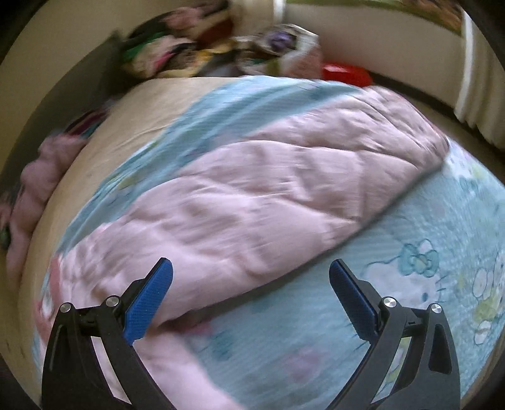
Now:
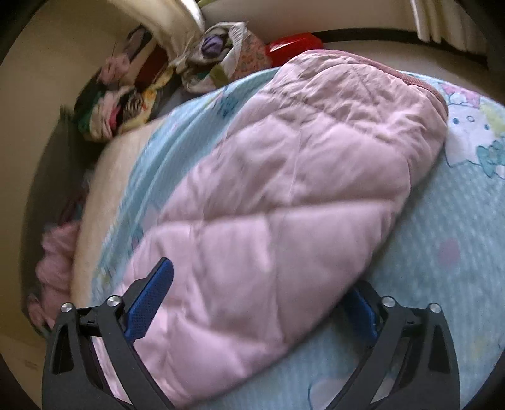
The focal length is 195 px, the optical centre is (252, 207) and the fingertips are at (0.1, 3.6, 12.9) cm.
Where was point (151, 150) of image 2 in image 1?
[224, 96]
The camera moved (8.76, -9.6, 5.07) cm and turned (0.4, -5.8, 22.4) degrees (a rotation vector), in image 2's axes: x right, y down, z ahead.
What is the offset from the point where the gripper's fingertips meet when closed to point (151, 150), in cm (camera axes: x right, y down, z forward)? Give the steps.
In image 1: (224, 96)
Lens distortion: too large to triangulate
Depth ≈ 28.4 cm
Right of the camera ≈ -16.8 cm
Down from the camera ≈ -9.6 cm
Offset = (right, down, depth) − fingertips = (-16.8, -9.6, 28.4) − (0.1, 3.6, 12.9) = (-16.9, -13.2, 15.5) cm
Between the fingers? no
